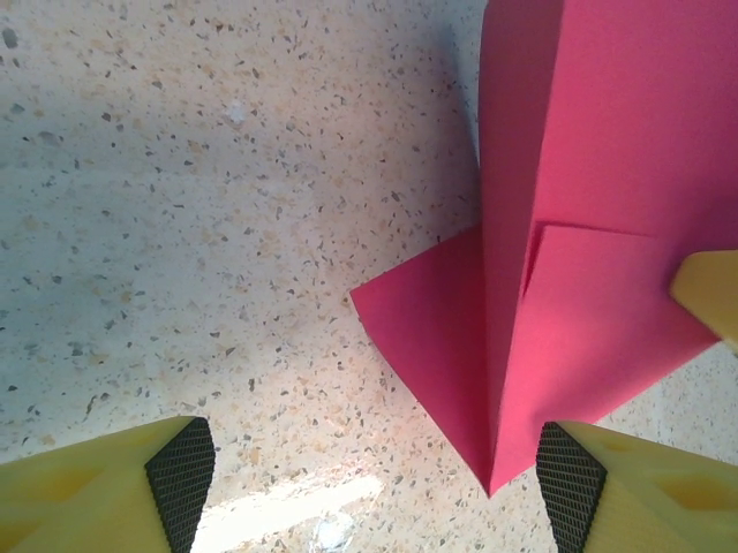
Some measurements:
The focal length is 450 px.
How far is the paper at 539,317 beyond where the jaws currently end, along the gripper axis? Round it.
6 centimetres along the approach axis.

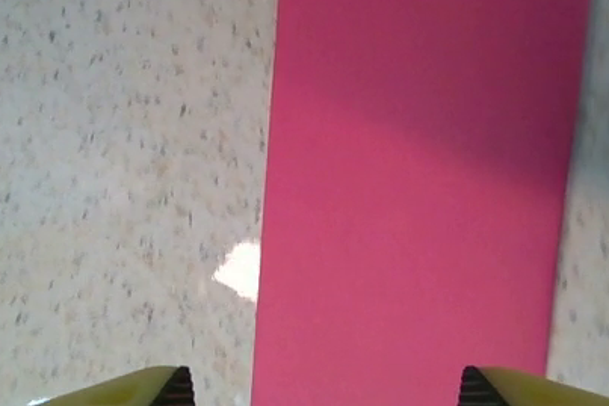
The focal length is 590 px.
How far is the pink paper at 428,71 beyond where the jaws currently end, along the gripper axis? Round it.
11 centimetres along the approach axis.

